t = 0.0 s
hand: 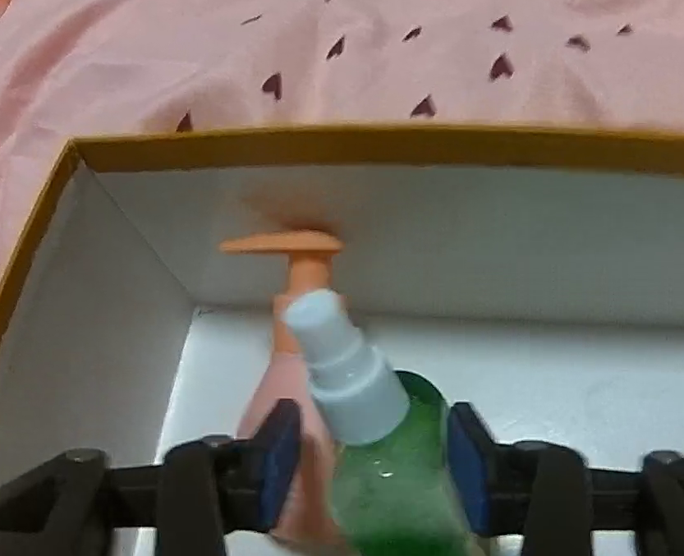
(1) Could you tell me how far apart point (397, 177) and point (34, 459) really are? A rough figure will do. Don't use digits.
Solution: Fifteen centimetres
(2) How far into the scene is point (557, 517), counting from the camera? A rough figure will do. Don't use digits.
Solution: Seven centimetres
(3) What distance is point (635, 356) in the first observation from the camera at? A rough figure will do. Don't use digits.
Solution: Twenty-two centimetres
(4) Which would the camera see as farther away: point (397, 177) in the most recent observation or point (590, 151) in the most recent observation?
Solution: Point (397, 177) in the most recent observation
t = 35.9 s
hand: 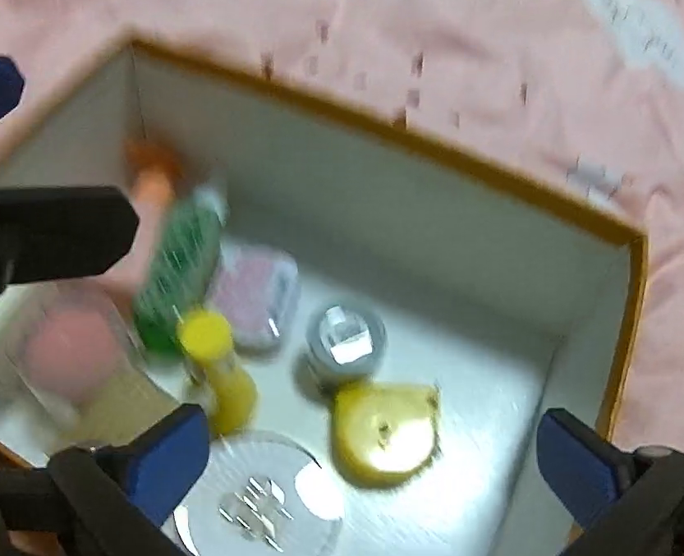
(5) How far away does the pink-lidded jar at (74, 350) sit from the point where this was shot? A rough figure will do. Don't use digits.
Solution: Twenty-eight centimetres
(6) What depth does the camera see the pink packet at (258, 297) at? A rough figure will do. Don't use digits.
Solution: Thirty-four centimetres
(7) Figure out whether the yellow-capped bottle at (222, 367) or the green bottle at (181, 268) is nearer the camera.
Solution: The yellow-capped bottle
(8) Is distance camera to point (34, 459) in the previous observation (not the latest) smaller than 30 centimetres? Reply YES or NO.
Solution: YES
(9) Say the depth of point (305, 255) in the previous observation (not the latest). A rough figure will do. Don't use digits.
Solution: Twenty centimetres
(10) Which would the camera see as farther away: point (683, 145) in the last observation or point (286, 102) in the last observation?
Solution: Point (683, 145) in the last observation
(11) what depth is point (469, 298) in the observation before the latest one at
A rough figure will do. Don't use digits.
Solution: Twenty-three centimetres
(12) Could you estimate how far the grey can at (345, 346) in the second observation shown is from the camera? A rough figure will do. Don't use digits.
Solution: Thirty-two centimetres
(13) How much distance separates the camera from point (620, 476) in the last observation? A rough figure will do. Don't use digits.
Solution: Nine centimetres
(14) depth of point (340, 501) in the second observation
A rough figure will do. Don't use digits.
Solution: Twenty-nine centimetres
